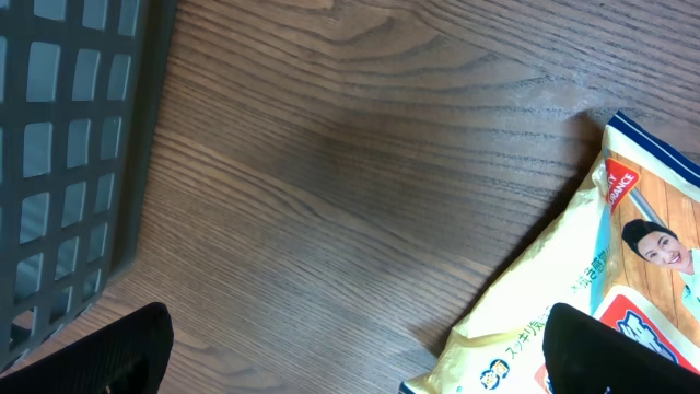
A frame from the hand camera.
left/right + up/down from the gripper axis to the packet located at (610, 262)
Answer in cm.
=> 13.9 cm right, 4.1 cm down
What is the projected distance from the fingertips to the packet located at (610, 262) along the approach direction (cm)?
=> About 8.3 cm
